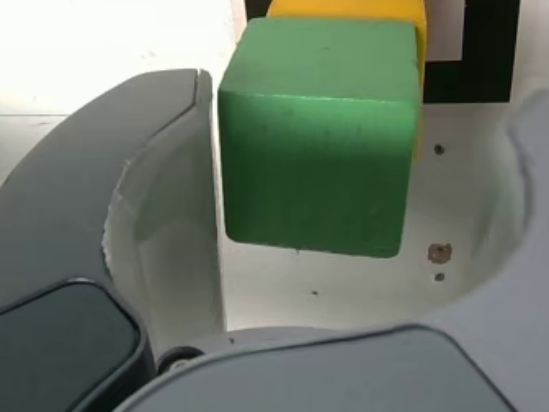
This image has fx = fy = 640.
Of point (345, 12) and point (33, 282), the more remote from the camera is point (345, 12).
Point (371, 270) lies at roughly 314 mm from the camera.
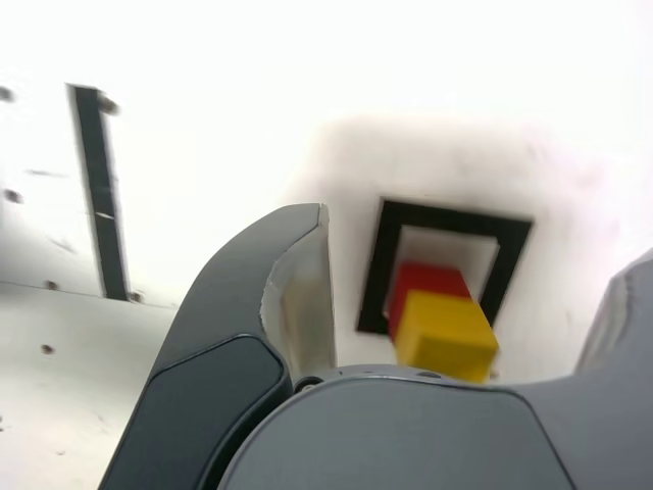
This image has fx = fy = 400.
Of point (90, 404) and point (492, 353), the more remote from the camera is point (90, 404).
Point (586, 52) lies at roughly 203 mm from the camera.
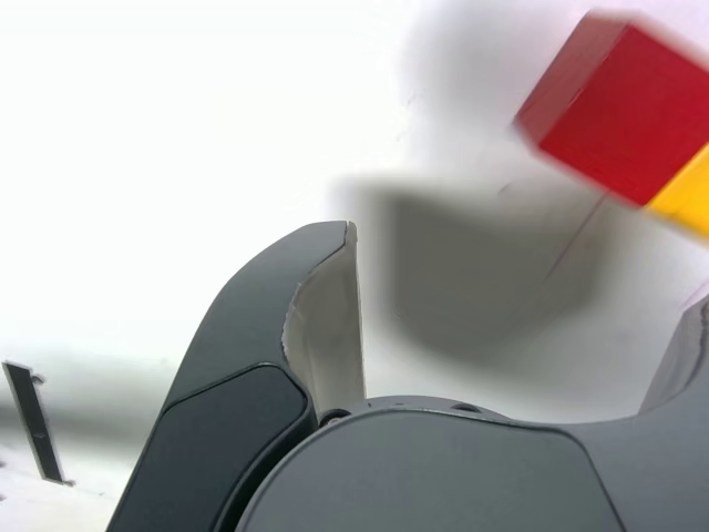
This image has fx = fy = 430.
Of point (402, 255) and point (21, 305), the more remote from the camera is point (21, 305).
Point (644, 24) lies at roughly 143 mm from the camera.
